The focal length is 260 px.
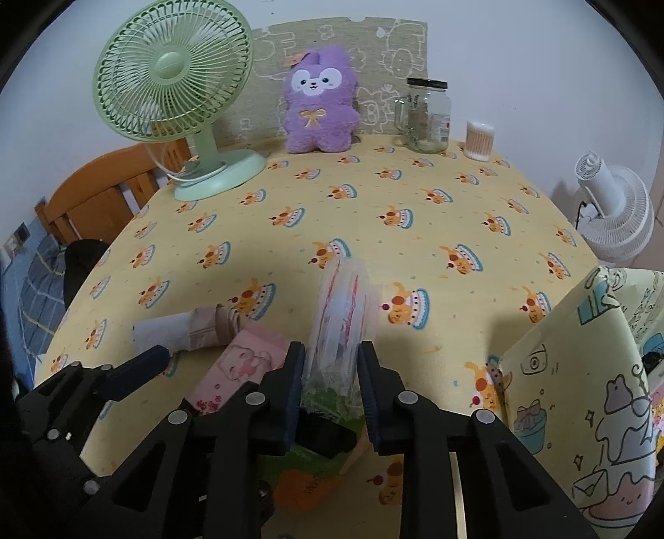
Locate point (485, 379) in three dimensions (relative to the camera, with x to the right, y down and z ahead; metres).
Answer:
(0.099, 0.059, 0.133)

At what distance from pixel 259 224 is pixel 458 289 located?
0.208 metres

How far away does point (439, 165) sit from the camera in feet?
1.141

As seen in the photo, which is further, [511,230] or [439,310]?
[511,230]

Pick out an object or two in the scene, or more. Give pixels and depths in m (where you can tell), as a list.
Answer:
- green packet (319,468): 0.093 m
- clear plastic pack (342,319)
- patterned bag (581,393)

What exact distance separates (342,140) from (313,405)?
1.364ft

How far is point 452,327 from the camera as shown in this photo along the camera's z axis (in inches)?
6.36

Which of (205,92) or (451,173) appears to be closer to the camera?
(205,92)

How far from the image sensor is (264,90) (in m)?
0.406

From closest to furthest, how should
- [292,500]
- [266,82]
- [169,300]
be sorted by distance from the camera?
[292,500]
[169,300]
[266,82]

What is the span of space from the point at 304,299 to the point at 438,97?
0.400 m

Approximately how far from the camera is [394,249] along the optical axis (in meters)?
0.219

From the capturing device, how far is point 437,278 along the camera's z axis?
0.192 meters

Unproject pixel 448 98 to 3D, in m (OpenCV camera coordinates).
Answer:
(0.204, -0.323, 0.317)

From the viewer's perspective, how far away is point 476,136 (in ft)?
1.145

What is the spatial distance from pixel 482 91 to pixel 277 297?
1.940 feet

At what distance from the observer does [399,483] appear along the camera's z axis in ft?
0.330

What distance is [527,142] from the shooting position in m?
0.417
